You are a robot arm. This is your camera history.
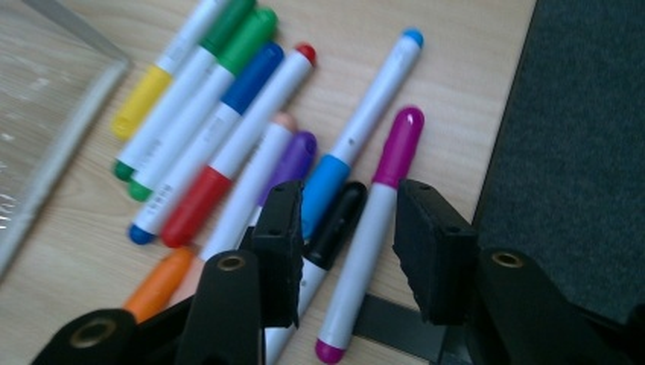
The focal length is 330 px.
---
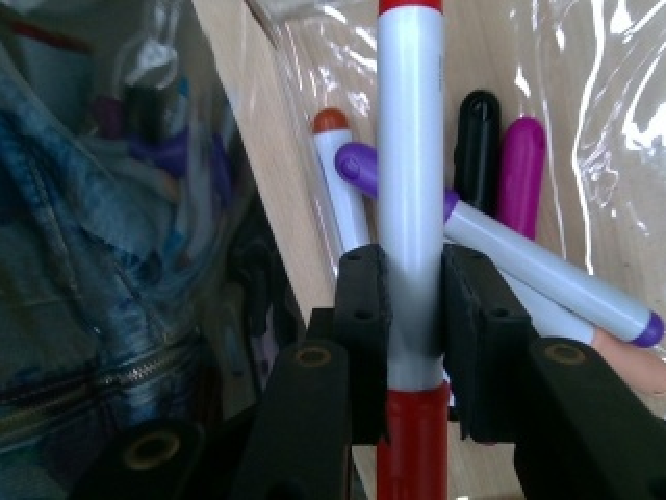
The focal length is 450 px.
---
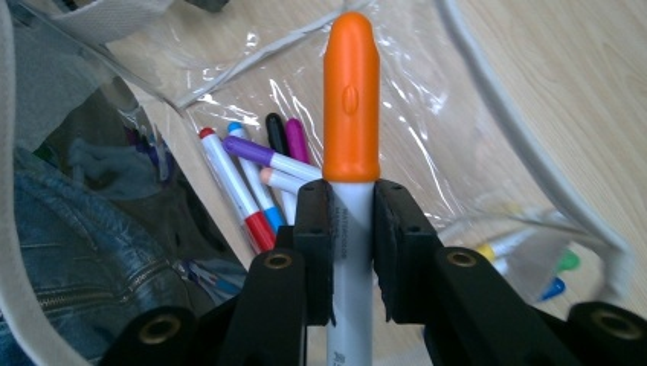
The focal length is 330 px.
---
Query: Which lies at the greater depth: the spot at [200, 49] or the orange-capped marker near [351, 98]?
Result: The spot at [200, 49].
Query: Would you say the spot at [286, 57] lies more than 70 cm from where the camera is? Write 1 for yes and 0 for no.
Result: 0
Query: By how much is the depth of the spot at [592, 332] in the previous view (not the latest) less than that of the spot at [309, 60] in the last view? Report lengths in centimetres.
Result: 16.2 cm.
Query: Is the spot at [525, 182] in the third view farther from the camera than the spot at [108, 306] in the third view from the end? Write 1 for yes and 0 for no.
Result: 1
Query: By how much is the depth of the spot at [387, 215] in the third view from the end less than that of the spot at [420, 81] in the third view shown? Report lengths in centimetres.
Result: 15.7 cm.
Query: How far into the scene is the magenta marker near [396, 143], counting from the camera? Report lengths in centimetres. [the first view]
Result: About 17.2 cm.
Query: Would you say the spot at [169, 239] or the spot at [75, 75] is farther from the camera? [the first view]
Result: The spot at [75, 75].
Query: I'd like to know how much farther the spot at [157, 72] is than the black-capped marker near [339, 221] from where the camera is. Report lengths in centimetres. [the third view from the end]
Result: About 2.6 cm.
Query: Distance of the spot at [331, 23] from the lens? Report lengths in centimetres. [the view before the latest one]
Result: About 18.5 cm.
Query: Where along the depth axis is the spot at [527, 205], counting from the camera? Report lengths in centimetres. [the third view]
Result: About 31.5 cm.
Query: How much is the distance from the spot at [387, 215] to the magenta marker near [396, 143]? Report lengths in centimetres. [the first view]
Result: About 3.7 cm.
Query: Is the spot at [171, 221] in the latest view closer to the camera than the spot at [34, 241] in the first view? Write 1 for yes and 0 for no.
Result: 0
